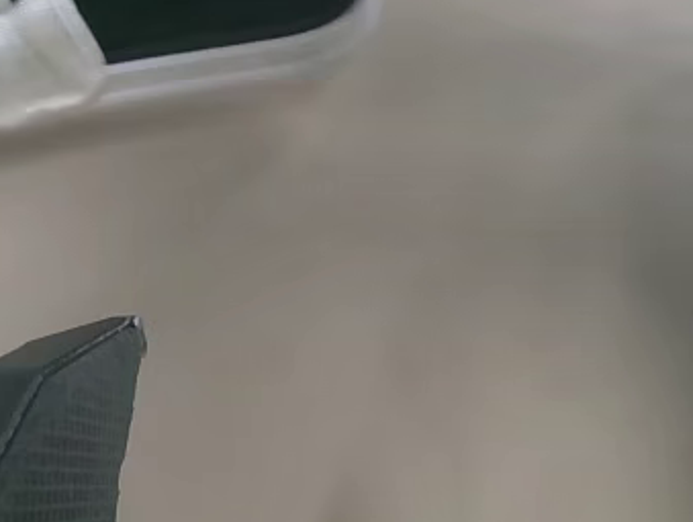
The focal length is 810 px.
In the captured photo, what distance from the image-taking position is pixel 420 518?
186 mm

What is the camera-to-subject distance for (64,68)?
284 millimetres

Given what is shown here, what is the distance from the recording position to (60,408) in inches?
2.95

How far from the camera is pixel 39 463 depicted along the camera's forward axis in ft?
0.227

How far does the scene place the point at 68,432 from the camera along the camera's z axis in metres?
0.076

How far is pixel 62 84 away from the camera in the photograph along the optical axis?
0.287m

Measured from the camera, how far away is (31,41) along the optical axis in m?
0.280
